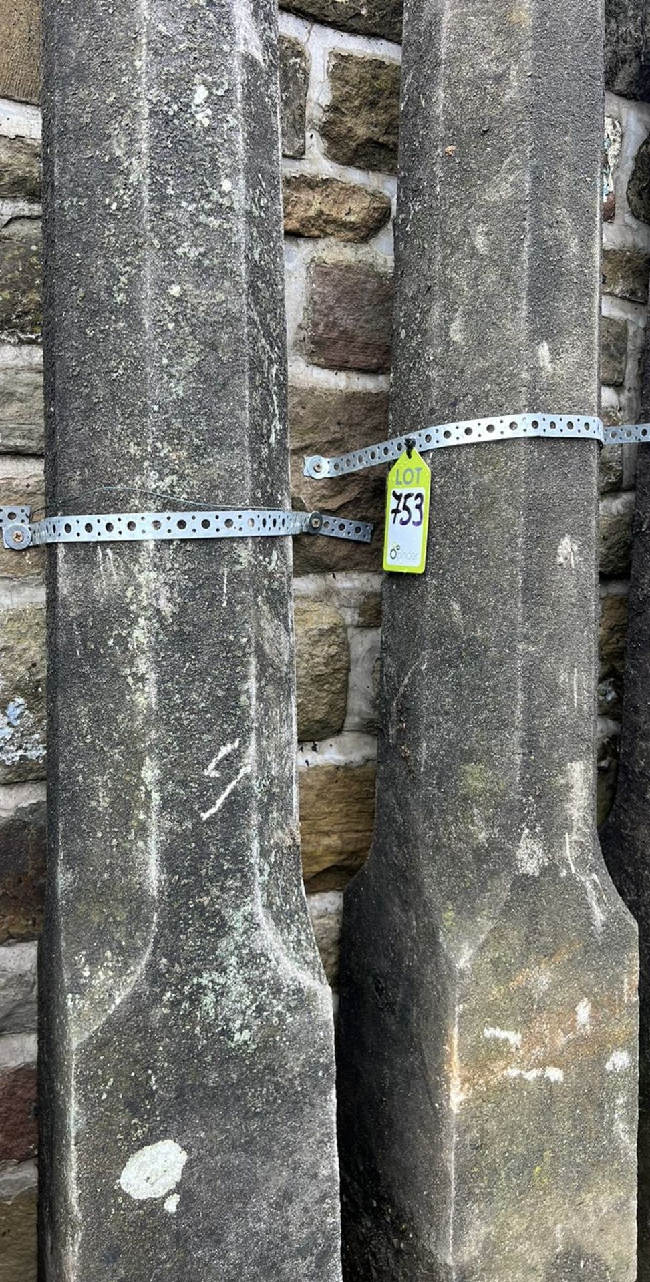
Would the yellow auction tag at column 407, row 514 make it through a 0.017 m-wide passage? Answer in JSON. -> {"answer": false}
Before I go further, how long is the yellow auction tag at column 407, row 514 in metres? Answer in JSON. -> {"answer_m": 0.10}
